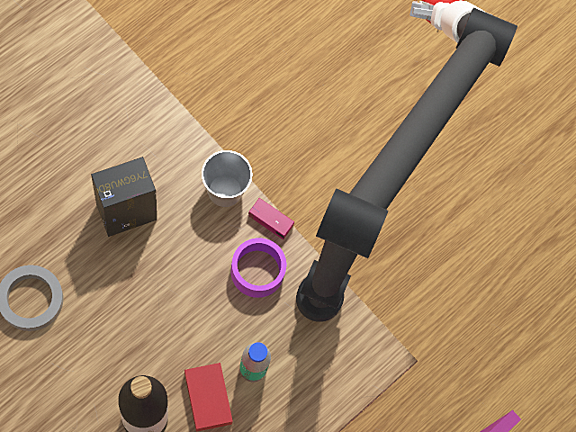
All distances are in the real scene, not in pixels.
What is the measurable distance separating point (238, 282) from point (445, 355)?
1.042 metres

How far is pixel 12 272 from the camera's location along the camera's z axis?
2237mm

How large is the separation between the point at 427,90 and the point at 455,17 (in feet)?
0.765

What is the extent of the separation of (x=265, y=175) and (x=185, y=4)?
0.503 m

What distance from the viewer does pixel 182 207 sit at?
2322 millimetres

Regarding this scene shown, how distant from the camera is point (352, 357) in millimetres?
2265

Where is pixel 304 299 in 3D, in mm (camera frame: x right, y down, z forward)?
(29, 143, 2254)

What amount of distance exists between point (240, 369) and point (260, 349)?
0.387ft

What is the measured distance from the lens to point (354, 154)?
10.805ft

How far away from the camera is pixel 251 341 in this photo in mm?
2259

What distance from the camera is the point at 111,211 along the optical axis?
7.113 feet

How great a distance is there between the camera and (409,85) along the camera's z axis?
3.363m

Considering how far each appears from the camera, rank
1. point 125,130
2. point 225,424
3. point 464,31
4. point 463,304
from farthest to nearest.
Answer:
point 463,304 > point 125,130 > point 225,424 > point 464,31

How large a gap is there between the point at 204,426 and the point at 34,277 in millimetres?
391

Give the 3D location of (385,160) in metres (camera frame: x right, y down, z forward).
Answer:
(0.119, -0.067, 1.599)

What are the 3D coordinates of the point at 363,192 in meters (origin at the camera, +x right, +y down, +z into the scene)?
(0.089, -0.028, 1.554)

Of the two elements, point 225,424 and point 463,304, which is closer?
point 225,424

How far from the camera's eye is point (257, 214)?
2303 mm

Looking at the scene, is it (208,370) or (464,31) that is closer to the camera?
(464,31)

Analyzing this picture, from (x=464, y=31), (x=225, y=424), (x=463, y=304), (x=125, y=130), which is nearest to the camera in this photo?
(x=464, y=31)

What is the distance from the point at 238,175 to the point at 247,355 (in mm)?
353

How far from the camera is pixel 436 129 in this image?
5.493 feet

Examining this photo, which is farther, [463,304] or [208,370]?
[463,304]
